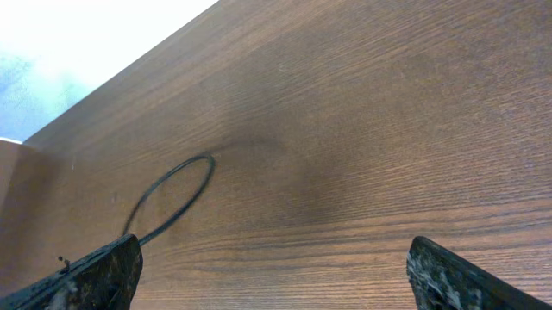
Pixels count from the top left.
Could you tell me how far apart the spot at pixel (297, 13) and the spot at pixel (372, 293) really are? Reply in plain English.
Roughly 32.1cm in a straight line.
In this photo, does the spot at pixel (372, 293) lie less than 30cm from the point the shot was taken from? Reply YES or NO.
YES
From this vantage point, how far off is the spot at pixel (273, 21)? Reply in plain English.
It's about 37.3cm away.
